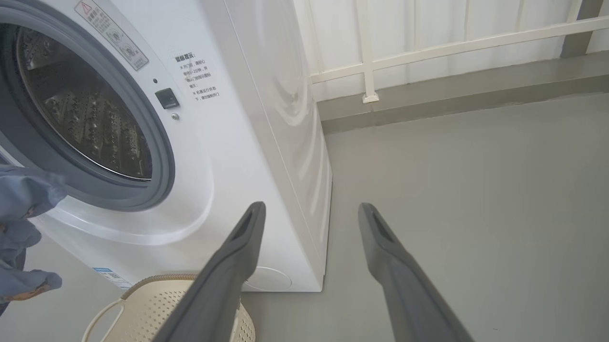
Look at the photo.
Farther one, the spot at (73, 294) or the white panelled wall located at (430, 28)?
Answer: Farther: the white panelled wall located at (430, 28)
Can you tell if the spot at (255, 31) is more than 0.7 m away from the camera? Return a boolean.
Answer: false
